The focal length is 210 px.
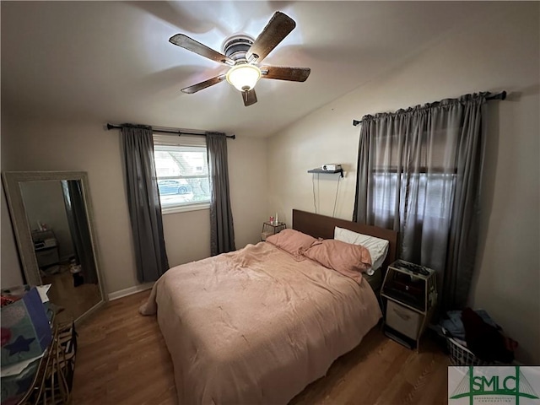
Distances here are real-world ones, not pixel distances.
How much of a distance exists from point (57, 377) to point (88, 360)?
20.8 inches

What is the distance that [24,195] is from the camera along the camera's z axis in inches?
72.9

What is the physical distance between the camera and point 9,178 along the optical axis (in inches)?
68.8

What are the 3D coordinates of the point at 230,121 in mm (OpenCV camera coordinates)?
(-549, -1139, 2904)

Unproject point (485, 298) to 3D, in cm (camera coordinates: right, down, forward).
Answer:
(186, 83, 179)

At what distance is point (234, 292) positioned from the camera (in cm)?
178

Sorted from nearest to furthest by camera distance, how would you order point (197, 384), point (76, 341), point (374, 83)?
point (197, 384) < point (76, 341) < point (374, 83)

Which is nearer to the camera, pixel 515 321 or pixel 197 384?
pixel 197 384

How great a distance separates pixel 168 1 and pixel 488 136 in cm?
245

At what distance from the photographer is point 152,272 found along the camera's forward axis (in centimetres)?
285

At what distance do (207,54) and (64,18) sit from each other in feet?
2.65

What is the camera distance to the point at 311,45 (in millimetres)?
1646

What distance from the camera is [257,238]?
4.05 metres

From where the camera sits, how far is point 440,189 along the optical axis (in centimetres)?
189

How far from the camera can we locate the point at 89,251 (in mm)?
2400

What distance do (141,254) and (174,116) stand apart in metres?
1.84

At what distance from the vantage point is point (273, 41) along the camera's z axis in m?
1.12

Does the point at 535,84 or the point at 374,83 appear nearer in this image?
the point at 535,84

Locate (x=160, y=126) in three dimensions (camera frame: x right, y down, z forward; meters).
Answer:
(-1.46, -1.02, 2.77)

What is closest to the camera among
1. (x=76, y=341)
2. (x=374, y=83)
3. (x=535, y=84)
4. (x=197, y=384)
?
(x=197, y=384)

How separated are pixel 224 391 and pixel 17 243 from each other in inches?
87.1

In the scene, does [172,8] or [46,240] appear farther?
[46,240]

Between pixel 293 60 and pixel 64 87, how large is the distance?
1917mm
